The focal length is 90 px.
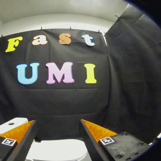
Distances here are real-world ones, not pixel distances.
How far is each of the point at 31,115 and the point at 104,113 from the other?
0.992m

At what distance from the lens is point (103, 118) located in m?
1.122

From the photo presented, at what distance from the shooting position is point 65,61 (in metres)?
1.109

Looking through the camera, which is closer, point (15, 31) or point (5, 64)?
point (5, 64)

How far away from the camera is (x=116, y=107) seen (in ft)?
3.391

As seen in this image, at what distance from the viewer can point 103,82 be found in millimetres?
1207

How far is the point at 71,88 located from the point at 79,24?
1.505 m

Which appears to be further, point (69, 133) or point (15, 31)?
point (15, 31)

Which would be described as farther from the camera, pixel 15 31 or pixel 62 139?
pixel 15 31

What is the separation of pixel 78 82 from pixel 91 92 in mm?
235

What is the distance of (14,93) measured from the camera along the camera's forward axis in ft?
2.667

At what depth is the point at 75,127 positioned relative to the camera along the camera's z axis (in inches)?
38.07

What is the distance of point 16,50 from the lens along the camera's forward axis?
939 millimetres

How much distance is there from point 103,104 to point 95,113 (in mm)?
196

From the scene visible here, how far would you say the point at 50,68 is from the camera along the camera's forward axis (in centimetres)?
102.7

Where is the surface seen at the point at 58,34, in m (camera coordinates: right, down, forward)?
(-0.304, -0.868, 1.196)

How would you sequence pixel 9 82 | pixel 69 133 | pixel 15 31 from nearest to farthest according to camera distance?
1. pixel 9 82
2. pixel 69 133
3. pixel 15 31

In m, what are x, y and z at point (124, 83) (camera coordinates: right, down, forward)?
(0.588, 0.035, 1.021)

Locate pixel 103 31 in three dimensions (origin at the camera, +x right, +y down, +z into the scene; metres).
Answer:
(0.576, -1.168, 1.516)

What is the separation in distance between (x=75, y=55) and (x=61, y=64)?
0.279m

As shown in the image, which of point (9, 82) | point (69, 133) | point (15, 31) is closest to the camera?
point (9, 82)

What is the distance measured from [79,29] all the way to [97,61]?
79.6cm

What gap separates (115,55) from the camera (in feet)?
3.984
